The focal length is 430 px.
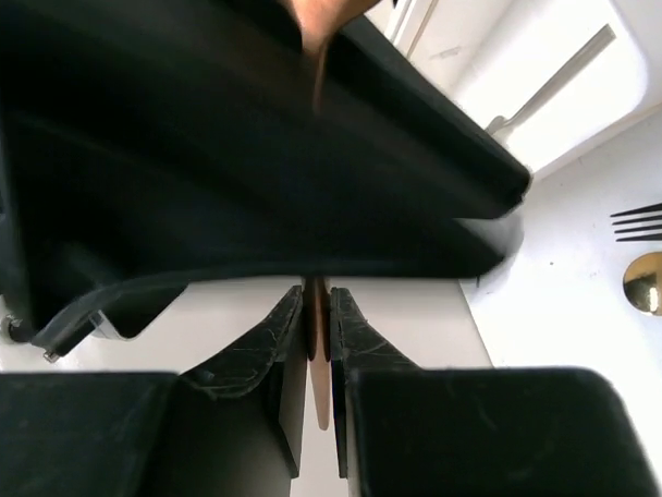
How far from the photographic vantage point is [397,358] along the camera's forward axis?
83 mm

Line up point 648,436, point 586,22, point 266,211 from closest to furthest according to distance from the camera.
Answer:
point 266,211, point 586,22, point 648,436

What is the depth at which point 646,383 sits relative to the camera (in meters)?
0.334

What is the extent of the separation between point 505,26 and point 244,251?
33.9 centimetres

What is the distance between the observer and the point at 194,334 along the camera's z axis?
51.2 cm

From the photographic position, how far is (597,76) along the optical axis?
27.2 centimetres

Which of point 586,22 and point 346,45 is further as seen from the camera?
point 586,22

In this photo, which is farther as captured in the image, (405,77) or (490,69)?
(490,69)

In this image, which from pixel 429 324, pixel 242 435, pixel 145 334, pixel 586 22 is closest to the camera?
pixel 242 435

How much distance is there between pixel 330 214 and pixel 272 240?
0.042ft

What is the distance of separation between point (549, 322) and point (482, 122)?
0.684 ft

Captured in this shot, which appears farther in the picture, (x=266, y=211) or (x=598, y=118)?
(x=598, y=118)

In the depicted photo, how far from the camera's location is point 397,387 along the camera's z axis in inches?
1.29

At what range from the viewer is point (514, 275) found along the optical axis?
45.0cm

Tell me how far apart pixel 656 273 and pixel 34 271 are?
0.333 metres

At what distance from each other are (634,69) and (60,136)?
194mm

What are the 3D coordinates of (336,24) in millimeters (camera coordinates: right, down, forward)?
(1, -39, 73)

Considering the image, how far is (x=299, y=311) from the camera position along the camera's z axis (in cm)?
11.8

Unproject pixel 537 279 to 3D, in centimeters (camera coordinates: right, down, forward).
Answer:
(20.3, 3.1, 41.6)

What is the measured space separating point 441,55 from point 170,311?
1.319ft

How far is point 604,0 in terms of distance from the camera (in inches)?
6.43

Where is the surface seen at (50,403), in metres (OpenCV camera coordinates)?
(-0.022, 0.012, 0.033)

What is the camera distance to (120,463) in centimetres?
3.0
